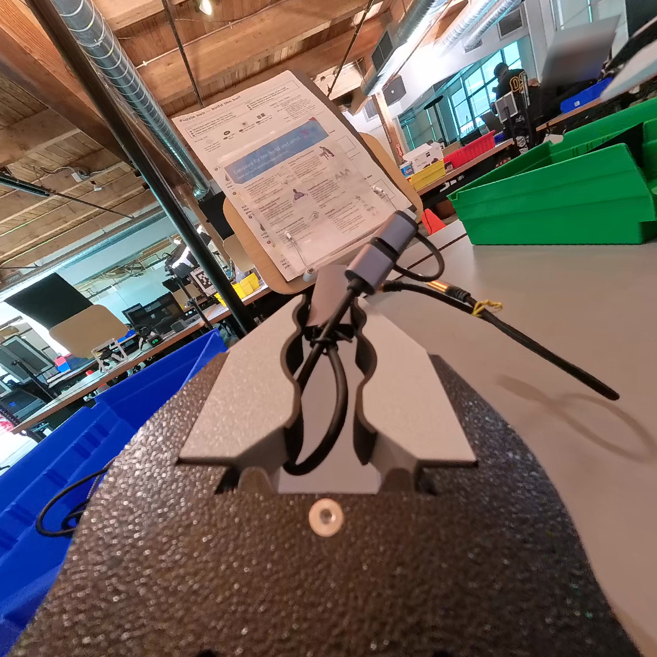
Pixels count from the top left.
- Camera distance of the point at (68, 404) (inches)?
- ~67.6 inches.
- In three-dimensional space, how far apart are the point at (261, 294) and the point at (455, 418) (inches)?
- ~68.9 inches.
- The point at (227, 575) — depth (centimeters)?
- ~4.3 centimeters.
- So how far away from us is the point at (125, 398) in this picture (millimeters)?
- ~431 millimeters.
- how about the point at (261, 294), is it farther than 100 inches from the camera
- No.
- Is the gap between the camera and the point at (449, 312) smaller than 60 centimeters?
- Yes.
